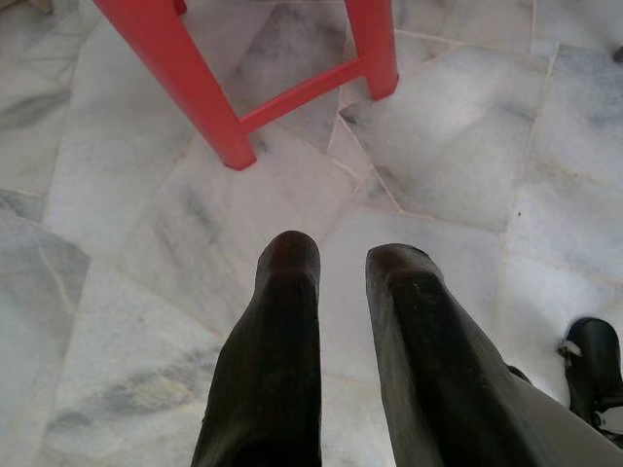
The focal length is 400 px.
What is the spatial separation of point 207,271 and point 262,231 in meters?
0.122

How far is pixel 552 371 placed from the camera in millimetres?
597

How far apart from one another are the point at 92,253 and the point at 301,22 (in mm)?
575

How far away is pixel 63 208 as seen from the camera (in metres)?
0.759

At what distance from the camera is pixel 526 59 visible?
655mm

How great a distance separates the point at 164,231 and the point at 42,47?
1.667 feet

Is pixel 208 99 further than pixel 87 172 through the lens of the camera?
No

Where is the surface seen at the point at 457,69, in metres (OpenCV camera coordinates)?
(0.241, -0.277, 0.670)

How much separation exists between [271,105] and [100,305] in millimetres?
482

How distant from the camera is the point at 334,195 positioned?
67.8 centimetres

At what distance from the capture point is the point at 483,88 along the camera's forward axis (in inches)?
26.00

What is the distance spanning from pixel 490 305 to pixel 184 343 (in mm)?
516

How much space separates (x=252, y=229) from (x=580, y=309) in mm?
537

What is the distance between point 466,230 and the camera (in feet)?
2.098

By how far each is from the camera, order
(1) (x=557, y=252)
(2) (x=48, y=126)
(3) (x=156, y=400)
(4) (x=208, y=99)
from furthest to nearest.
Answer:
1. (2) (x=48, y=126)
2. (3) (x=156, y=400)
3. (1) (x=557, y=252)
4. (4) (x=208, y=99)

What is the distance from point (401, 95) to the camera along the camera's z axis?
0.679 meters

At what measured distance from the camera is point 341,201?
2.215 feet

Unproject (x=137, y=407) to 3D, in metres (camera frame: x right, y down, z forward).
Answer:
(-0.313, 0.309, 0.696)

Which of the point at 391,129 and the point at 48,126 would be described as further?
the point at 48,126

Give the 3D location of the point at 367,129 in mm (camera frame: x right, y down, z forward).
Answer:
(90, -177, 680)

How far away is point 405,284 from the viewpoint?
0.234 feet

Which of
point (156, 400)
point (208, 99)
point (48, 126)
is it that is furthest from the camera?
point (48, 126)
